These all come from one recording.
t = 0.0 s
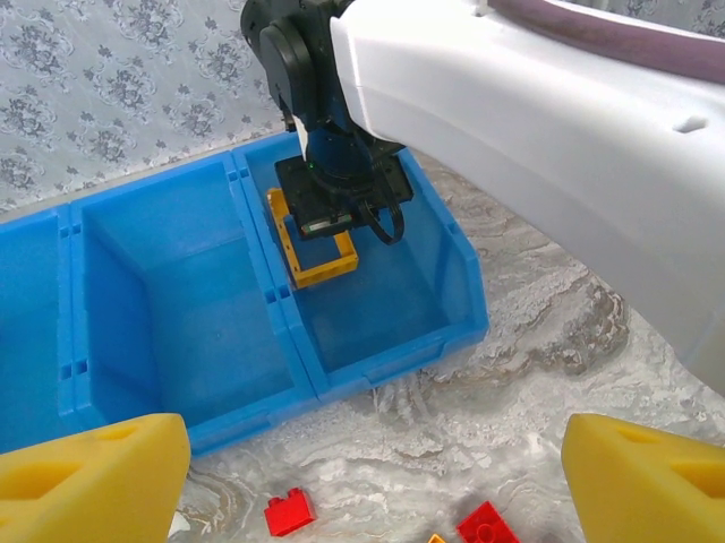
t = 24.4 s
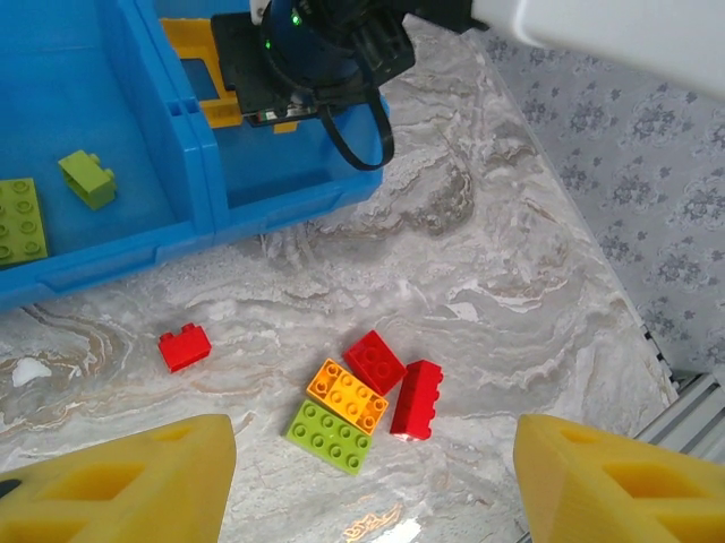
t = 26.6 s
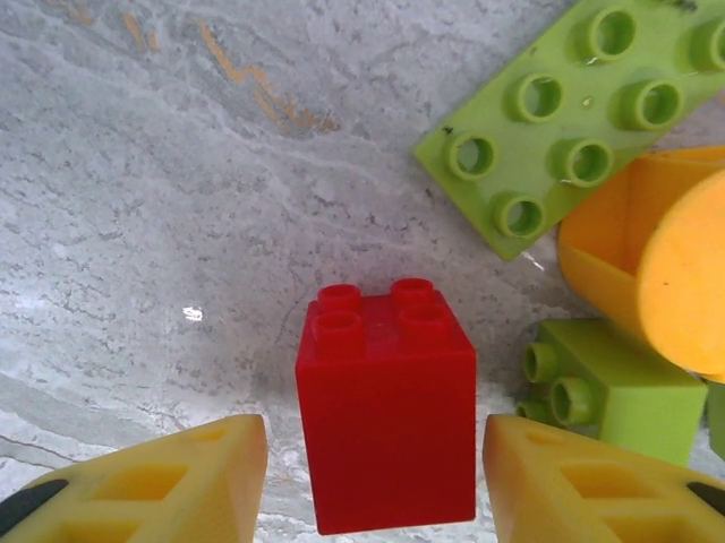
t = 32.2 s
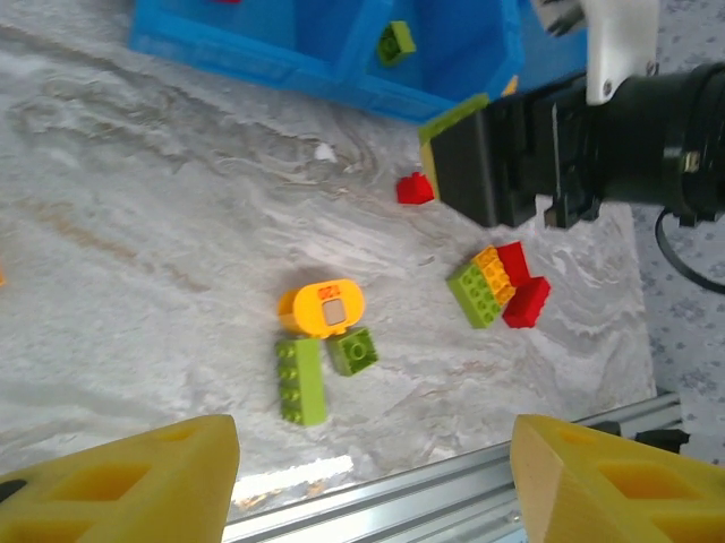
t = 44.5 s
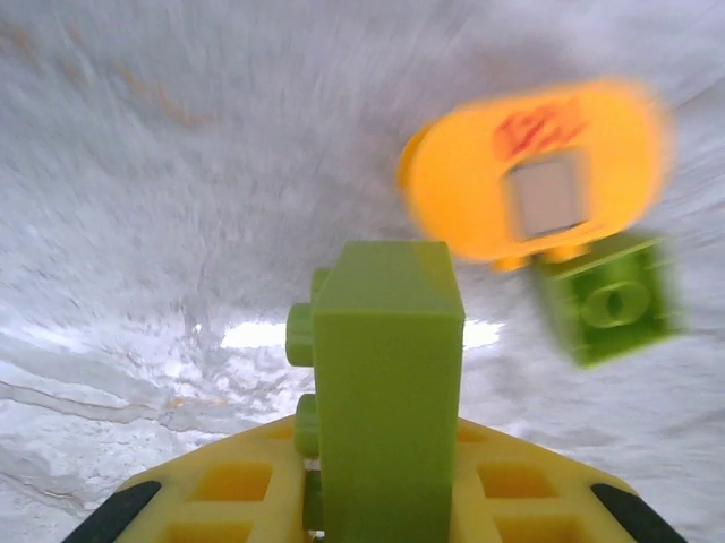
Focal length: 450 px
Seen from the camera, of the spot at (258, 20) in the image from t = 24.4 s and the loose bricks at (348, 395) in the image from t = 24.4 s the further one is the loose bricks at (348, 395) in the image from t = 24.4 s.
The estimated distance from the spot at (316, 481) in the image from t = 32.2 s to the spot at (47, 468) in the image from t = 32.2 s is 31.9cm.
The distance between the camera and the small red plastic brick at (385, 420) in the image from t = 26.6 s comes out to 7.9cm.
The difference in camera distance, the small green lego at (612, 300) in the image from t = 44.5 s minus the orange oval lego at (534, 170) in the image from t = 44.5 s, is 2.2cm.
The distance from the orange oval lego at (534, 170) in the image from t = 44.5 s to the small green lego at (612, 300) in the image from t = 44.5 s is 5.0cm.
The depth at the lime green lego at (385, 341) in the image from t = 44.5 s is 5.3cm.
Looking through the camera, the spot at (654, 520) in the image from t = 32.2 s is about 5.5cm away.
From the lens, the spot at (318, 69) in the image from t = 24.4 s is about 23.7cm away.
